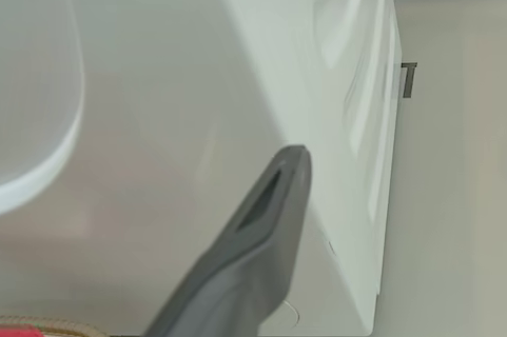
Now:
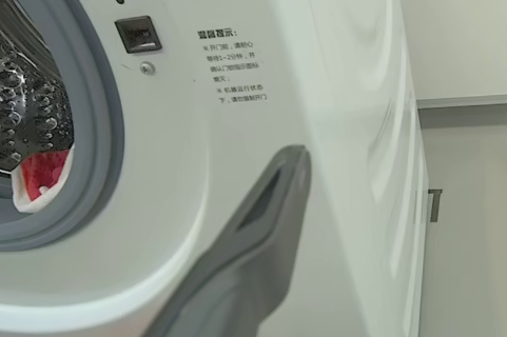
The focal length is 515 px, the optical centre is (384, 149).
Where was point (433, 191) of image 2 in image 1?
[407, 64]
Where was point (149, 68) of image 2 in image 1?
out of view
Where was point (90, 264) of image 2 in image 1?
out of view
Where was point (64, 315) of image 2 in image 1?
out of view
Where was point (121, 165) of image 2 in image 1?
out of view
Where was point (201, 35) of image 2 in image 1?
out of view
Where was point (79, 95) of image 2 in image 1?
out of view
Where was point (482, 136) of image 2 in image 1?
[462, 5]
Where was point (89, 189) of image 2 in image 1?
out of view
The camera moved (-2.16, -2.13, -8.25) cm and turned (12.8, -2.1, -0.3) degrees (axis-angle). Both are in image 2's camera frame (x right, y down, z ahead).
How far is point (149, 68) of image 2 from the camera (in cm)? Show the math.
Match in image 1: out of view, so can't triangulate
Estimated depth ≈ 32.0 cm
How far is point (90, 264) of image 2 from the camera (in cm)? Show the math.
Match in image 1: out of view, so can't triangulate
Estimated depth ≈ 42.8 cm
